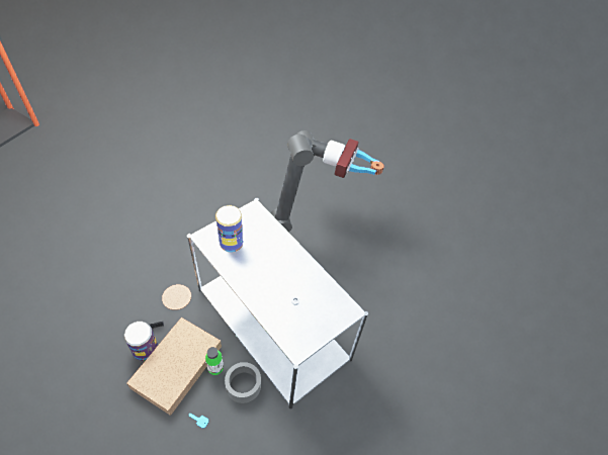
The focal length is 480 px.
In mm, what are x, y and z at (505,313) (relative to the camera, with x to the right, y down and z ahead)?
(652, 280, 1566)

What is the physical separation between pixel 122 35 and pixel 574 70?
89.64 inches

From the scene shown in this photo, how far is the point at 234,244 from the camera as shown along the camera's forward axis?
4.154 ft

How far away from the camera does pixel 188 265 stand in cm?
160.5

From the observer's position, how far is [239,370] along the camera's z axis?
1373 millimetres

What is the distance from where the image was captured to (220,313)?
1490 mm

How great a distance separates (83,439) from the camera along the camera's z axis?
125.7cm

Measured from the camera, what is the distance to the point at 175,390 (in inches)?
51.43

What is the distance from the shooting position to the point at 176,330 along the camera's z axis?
4.642 feet

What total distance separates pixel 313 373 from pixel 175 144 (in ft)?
3.578

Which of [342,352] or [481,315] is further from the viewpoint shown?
[481,315]

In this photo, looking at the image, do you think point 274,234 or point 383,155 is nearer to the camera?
point 274,234

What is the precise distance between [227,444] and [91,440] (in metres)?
0.351

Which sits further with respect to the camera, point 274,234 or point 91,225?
point 91,225

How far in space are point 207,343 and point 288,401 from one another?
0.934ft

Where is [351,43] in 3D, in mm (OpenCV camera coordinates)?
(244, -941, 2490)

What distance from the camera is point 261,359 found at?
1408 mm
